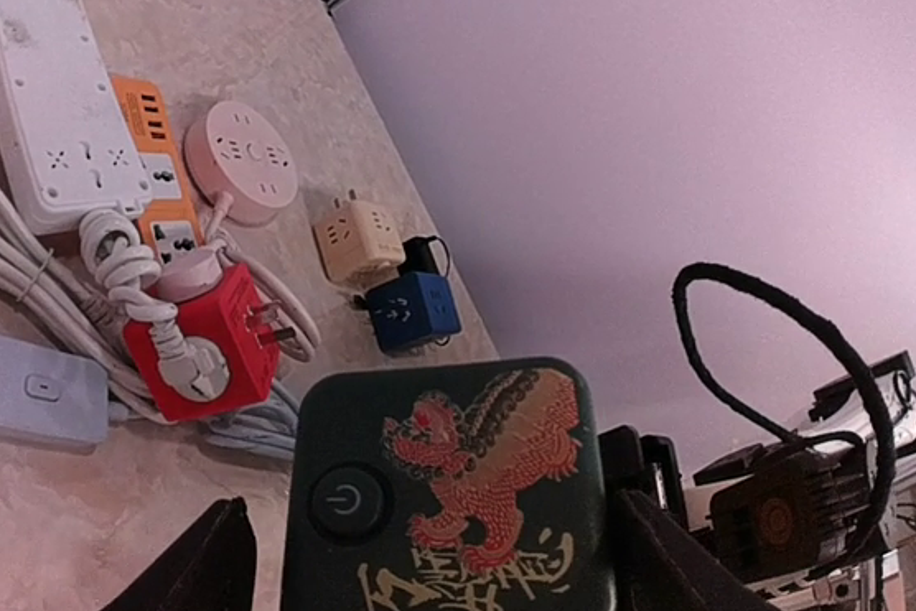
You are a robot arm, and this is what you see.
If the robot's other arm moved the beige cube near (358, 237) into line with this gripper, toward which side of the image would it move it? right
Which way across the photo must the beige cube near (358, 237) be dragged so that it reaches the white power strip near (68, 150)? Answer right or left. left
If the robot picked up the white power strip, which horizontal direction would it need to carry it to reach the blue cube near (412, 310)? right
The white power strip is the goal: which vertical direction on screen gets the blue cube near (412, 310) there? up
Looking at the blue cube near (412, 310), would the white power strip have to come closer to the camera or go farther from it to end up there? farther
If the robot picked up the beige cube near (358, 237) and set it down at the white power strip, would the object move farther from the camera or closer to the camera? closer
